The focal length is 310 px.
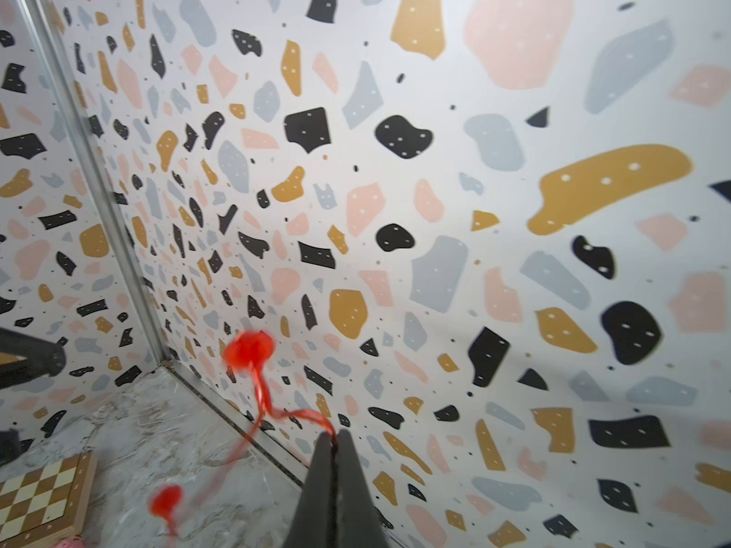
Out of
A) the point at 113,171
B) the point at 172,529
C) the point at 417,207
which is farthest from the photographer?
the point at 113,171

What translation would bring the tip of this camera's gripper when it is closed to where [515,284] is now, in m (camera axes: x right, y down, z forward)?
(0.120, -0.043, 0.149)

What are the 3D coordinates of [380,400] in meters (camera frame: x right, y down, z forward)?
(0.016, 0.143, 0.379)

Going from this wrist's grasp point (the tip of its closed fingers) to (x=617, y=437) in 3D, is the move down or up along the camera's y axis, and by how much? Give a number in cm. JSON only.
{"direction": "down", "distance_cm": 6.2}

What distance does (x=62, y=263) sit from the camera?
55.1 centimetres

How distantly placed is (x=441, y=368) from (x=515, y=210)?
0.515 ft

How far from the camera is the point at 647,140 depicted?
18.1 cm

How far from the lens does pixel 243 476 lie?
509 mm

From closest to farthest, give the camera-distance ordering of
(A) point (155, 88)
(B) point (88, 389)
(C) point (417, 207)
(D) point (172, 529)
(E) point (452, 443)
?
(C) point (417, 207) → (E) point (452, 443) → (A) point (155, 88) → (D) point (172, 529) → (B) point (88, 389)

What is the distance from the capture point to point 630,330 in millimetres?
218

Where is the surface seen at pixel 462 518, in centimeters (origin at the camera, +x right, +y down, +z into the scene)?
(11.1, 26.8, 37.5)

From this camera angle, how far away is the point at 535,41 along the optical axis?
188 mm

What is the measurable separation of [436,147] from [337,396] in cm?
32.3

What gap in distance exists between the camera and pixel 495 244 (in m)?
0.241

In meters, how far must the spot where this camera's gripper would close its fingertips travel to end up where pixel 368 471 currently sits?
0.417

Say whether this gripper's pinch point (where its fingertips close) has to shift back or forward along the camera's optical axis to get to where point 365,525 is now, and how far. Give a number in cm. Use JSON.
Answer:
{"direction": "back", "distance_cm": 3.3}

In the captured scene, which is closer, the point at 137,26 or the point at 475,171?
the point at 475,171

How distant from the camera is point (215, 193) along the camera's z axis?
15.82 inches

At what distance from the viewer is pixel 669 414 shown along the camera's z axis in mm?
224

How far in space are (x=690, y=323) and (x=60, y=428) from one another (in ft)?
3.250

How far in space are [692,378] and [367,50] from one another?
298mm

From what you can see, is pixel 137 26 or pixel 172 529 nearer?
pixel 137 26

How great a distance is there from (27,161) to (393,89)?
663mm

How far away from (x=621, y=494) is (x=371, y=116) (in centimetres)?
34.0

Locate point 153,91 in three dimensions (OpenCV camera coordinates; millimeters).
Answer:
(-291, -233, 390)

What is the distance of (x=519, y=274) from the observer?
0.240 m

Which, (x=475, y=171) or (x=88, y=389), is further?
(x=88, y=389)
